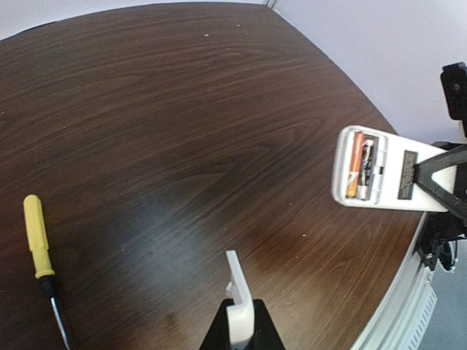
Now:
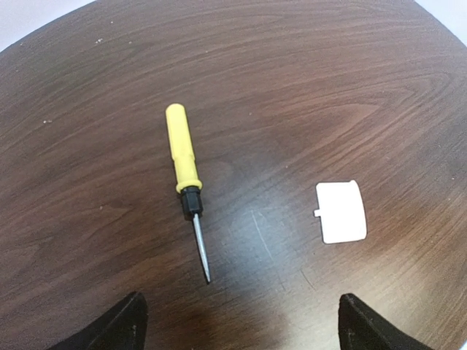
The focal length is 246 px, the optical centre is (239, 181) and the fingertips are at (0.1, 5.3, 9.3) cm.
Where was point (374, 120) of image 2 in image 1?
[216, 190]
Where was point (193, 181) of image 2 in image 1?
[46, 271]
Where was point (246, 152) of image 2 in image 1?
[89, 238]
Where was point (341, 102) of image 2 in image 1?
[182, 175]
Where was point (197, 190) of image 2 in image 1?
[50, 278]
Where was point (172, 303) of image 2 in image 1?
out of view
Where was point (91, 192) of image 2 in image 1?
out of view
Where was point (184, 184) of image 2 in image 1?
[40, 274]
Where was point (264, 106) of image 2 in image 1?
[106, 189]
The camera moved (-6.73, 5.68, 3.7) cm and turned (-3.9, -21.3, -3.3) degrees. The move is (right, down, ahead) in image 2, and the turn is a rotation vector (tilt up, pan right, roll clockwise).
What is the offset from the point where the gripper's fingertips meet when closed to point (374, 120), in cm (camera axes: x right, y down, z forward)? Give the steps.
Match in image 1: (216, 190)
Lens distortion: too large to triangulate
Estimated depth ≈ 22.5 cm
Right of the camera ≈ 14.1 cm
Down from the camera ≈ -6.4 cm
From the fingertips = (right, down, depth) - fingertips = (14.1, -6.4, 22.5) - (0.1, 5.3, 9.3) = (14.0, -11.7, 13.2) cm
Between the fingers? no
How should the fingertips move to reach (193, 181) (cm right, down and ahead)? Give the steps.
Match in image 1: (46, 271)
Lens distortion: too large to triangulate
Estimated depth ≈ 17.3 cm
Right of the camera = (x - centre x) · depth / focal length = (193 - 239) · 17.3 / 246 = -3.2 cm
Down from the camera = (y - centre y) · depth / focal length = (181 - 181) · 17.3 / 246 = 0.0 cm
From the fingertips = (right, down, depth) - fingertips = (-3.2, 0.0, 17.3) - (0.1, 5.3, 9.3) = (-3.3, -5.3, 8.0) cm
Between the fingers? no
